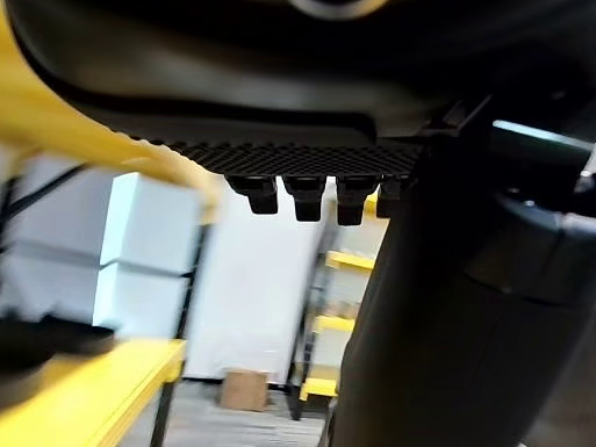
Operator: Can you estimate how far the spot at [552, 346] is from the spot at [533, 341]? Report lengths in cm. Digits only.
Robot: 0.4
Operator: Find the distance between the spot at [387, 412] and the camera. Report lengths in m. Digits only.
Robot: 0.075
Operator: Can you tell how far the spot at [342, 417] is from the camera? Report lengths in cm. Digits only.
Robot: 8.8
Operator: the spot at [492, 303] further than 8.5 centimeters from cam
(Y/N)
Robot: N
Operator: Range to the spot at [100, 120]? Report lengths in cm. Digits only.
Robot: 6.8
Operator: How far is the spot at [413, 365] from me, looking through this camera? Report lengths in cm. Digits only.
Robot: 7.0
